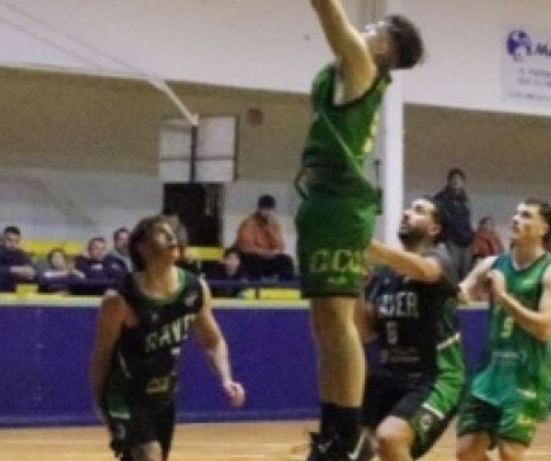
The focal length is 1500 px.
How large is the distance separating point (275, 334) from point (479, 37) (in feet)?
23.4

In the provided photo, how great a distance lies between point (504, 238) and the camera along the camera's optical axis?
25.1 metres

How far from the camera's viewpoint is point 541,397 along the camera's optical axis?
25.7 ft

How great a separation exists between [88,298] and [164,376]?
9.45 meters

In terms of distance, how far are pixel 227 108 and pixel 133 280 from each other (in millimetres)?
15718

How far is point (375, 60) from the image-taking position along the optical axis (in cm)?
618

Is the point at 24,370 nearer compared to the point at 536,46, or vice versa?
the point at 24,370

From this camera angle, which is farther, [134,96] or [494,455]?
[134,96]

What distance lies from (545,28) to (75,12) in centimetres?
770

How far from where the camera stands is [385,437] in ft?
23.7

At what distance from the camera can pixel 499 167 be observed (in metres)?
25.7

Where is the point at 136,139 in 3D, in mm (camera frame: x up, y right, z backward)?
(1362, -2090, -22602)

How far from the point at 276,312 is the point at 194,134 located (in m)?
4.63

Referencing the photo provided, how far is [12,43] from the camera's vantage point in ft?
63.4

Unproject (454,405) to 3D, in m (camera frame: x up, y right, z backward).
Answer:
(-0.89, 0.90, -7.58)

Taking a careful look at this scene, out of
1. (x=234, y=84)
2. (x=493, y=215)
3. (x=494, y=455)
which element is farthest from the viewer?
(x=493, y=215)

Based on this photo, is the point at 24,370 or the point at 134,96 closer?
the point at 24,370

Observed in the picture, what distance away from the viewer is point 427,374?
7.61m

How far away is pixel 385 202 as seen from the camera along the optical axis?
2167cm

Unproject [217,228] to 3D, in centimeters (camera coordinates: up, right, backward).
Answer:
(3, -86, -2217)

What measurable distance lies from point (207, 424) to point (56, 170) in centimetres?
639

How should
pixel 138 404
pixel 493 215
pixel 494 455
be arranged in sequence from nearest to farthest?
pixel 138 404 → pixel 494 455 → pixel 493 215

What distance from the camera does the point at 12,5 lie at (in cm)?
1929
